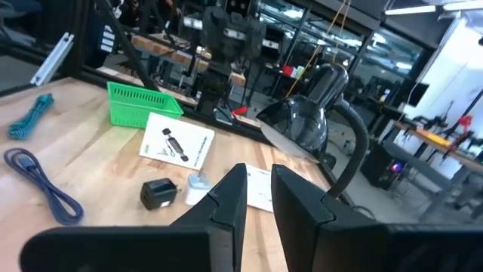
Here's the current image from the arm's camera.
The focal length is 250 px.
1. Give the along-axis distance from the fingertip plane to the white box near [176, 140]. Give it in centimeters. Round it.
31 cm.
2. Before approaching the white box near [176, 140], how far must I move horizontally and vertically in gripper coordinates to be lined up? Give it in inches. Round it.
5 in left; 4 in down.
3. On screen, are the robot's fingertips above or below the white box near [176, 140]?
Below.
